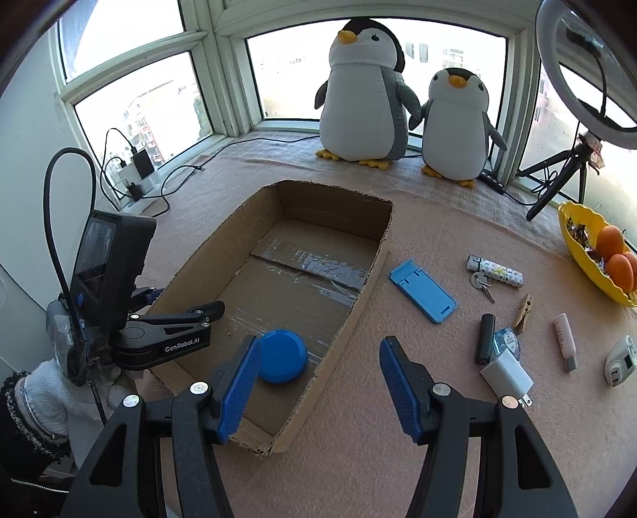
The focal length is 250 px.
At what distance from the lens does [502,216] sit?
313 millimetres

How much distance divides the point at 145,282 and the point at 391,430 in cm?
37.2

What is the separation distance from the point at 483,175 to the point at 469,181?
5.7cm

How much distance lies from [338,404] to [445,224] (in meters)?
0.270

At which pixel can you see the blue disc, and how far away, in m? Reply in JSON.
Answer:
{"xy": [281, 355], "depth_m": 0.201}

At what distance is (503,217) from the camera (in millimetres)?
312

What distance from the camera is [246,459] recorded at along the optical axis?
0.165m

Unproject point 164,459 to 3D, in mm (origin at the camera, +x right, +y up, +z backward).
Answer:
(-154, -182, -157)

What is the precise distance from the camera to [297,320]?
24.1 cm

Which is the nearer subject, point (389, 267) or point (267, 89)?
point (389, 267)

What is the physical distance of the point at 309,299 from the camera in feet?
0.834

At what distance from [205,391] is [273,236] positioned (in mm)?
262

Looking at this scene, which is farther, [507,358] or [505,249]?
[505,249]

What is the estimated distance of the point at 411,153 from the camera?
44.8 cm

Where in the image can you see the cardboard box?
[360, 302]

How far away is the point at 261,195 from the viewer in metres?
0.296

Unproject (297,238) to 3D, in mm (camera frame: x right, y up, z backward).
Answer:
(-27, 48, -310)

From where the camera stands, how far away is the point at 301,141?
1.756 feet

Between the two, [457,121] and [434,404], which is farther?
[457,121]
